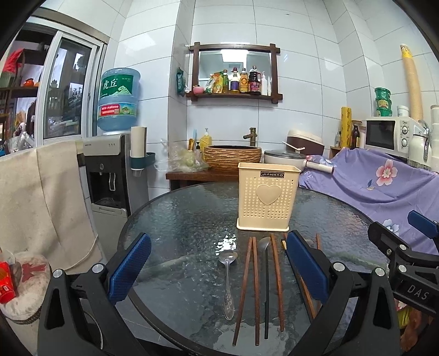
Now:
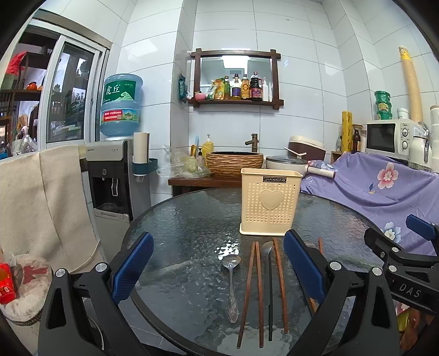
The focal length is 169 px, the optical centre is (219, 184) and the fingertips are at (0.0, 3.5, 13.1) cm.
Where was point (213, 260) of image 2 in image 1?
[209, 255]
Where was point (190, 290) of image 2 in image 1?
[186, 286]
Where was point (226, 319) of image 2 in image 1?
[222, 316]
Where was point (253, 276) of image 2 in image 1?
[249, 272]
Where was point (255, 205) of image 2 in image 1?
[252, 200]
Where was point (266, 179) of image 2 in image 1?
[264, 174]
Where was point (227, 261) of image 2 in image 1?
[223, 257]
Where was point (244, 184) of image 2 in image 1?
[241, 178]
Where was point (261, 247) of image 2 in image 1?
[258, 242]
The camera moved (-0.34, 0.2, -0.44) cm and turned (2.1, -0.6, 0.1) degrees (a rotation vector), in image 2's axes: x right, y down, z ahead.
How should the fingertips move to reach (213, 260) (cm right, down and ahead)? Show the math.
In image 1: (209, 255)
Lens distortion: small
Corrected for the turn = (209, 255) rotated by (-2.1, 0.6, -0.1) degrees = (211, 262)
Shift in x = 211 - 213 = -2 px, too small to triangulate
Estimated depth: about 31.0 cm
Right of the camera: about -1.2 cm
Down from the camera: about 15.1 cm
Offset = (right, down, depth) - fingertips = (-1.2, 15.1, 31.0) - (0.0, 3.5, 13.1) = (-1.2, 11.6, 17.9) cm
Between the fingers? no
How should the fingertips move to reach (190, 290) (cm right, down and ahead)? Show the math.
In image 1: (186, 286)
Lens distortion: too large to triangulate
Estimated depth: about 23.0 cm
Right of the camera: about -4.7 cm
Down from the camera: about 17.1 cm
Offset = (right, down, depth) - fingertips = (-4.7, 17.1, 23.0) - (0.0, 3.5, 13.1) = (-4.7, 13.6, 9.9) cm
Between the fingers? no
